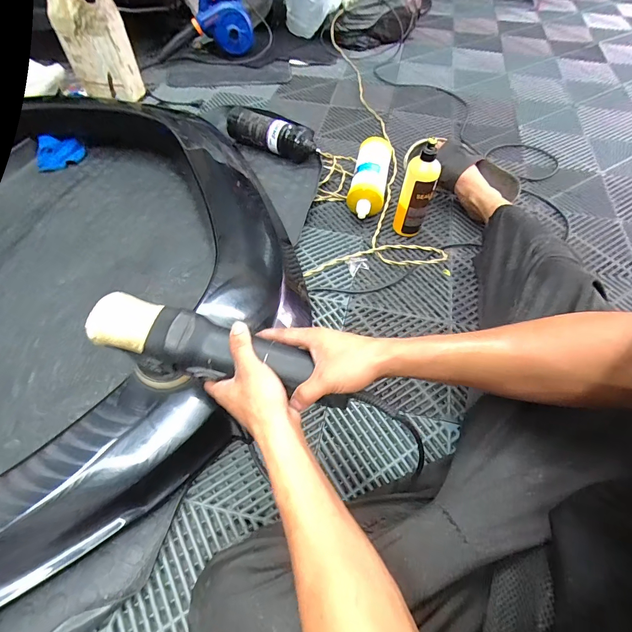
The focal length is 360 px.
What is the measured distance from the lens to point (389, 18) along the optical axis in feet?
4.200

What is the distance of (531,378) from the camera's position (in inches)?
13.16

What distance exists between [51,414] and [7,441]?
0.062 metres

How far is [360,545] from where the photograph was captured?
0.293 meters

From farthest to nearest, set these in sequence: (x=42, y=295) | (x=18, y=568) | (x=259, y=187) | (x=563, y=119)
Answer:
(x=563, y=119), (x=259, y=187), (x=42, y=295), (x=18, y=568)

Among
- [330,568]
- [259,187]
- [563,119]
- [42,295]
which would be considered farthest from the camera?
[563,119]

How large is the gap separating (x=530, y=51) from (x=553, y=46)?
94 millimetres

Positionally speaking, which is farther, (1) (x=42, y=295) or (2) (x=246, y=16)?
(2) (x=246, y=16)

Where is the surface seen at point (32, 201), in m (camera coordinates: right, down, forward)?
(-0.655, -0.264, 0.824)

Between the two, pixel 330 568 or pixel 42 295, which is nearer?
pixel 330 568

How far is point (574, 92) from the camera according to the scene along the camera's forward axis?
117.4 cm

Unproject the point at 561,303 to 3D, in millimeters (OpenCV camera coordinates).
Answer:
(302, -16, 439)

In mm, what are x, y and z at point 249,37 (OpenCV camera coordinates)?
(-233, -979, 1253)

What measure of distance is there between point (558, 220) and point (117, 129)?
122.3 cm

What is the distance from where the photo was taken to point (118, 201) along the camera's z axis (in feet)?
2.843

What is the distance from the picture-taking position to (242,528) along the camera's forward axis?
0.489 meters

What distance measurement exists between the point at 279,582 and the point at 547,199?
0.980 m

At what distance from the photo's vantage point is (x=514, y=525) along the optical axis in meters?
0.339

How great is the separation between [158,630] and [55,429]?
1.046 feet

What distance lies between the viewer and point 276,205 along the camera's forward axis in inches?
32.77

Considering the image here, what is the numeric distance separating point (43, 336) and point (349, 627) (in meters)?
0.665

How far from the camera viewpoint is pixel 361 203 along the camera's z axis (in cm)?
79.1

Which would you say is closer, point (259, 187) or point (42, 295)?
point (42, 295)
